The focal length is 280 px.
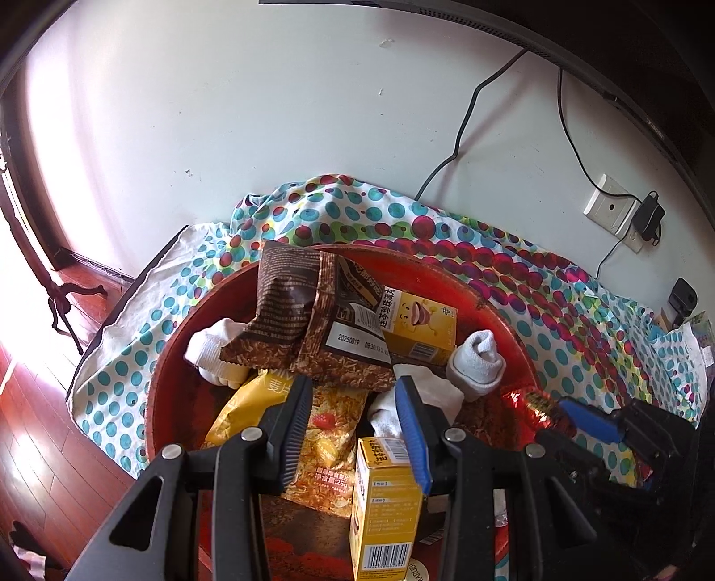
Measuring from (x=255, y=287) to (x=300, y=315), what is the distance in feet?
0.394

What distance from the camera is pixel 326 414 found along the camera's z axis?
0.166 m

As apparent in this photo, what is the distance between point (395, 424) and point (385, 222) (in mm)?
288

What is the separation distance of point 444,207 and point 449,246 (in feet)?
0.267

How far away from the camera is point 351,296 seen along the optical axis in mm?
194

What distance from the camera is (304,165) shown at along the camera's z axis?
407 mm

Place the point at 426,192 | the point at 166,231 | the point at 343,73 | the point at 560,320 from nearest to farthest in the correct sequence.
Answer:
the point at 343,73
the point at 560,320
the point at 426,192
the point at 166,231

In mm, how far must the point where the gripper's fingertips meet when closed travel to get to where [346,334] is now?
37

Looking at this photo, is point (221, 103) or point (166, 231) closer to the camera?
point (221, 103)

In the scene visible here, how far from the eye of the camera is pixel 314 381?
0.175m

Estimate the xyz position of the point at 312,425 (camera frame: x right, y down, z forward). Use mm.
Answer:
(-27, 78, 170)

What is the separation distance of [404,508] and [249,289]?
22.3 cm

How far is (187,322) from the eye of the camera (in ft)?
0.654

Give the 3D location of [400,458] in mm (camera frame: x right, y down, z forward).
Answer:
(25, 78, 125)

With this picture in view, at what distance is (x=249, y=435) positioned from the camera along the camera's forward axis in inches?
2.92

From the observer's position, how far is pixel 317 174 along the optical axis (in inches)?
16.38

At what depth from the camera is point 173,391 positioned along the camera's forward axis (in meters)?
0.176

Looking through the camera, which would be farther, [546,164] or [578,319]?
[578,319]

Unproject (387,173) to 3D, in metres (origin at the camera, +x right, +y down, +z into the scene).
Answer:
(0.054, -0.209, 0.387)

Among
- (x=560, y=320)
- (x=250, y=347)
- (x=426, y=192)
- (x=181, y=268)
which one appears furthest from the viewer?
(x=181, y=268)

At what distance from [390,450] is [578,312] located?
15.95 inches

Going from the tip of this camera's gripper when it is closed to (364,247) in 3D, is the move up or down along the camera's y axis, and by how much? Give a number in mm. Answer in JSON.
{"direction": "up", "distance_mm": 98}

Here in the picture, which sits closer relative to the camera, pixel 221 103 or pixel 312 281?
pixel 312 281

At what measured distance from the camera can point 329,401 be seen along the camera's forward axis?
169mm

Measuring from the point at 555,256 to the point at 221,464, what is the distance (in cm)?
52.7

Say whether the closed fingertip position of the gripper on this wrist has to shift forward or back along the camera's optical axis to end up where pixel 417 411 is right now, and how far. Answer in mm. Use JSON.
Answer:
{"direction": "back", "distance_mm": 38}

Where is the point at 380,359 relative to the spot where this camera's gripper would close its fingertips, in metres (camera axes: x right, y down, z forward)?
(0.018, -0.002, 0.042)
